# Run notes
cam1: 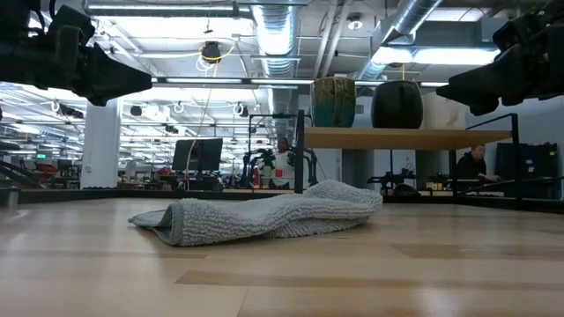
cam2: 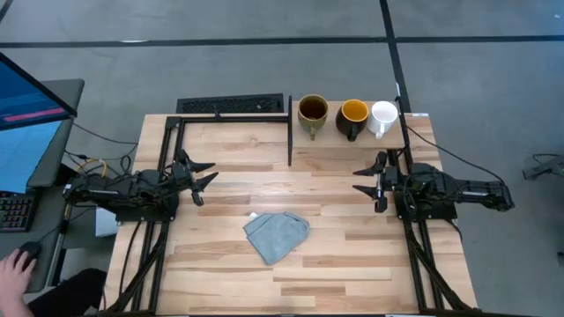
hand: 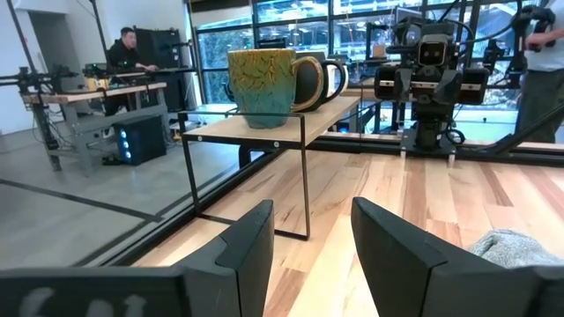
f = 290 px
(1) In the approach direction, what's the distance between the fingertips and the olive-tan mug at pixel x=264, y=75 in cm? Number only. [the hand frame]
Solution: 31
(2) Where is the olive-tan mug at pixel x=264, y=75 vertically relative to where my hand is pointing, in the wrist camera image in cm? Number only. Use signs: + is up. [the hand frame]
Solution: 3
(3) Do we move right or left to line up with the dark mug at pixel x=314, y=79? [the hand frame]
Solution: right
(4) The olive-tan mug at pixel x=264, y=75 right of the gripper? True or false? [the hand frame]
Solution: false
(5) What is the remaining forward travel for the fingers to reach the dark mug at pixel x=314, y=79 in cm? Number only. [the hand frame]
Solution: 32
